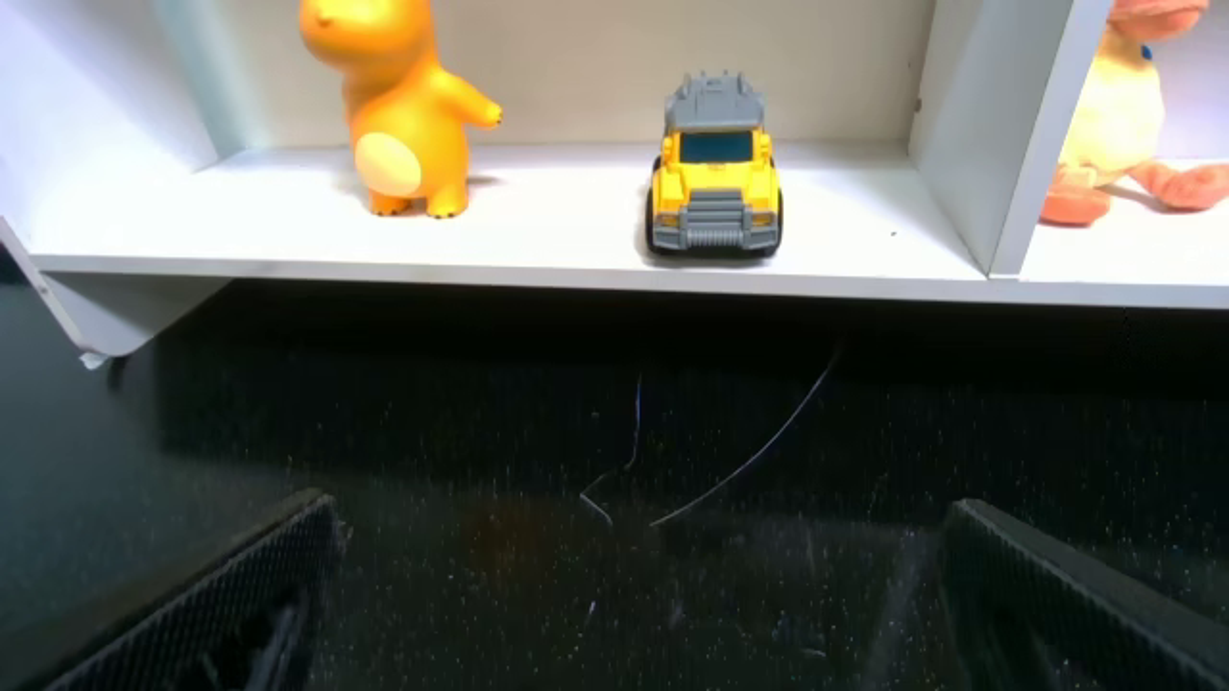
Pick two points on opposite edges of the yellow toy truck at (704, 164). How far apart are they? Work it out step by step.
Real size ≈ 5.3 cm
Edges: (654, 163), (774, 166)
Size in pixels = √((774 - 654)² + (166 - 163)²) = 120 px
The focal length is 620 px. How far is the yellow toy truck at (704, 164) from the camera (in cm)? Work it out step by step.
Distance from the camera = focal length × real size / size in pixels = 620 × 5.3 / 120 = 27.4 cm
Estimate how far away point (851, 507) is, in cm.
28.3
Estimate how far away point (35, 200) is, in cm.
37.3
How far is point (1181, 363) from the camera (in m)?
0.348
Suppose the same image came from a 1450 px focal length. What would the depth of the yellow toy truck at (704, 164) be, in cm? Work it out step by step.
Distance from the camera = focal length × real size / size in pixels = 1450 × 5.3 / 120 = 64.0 cm
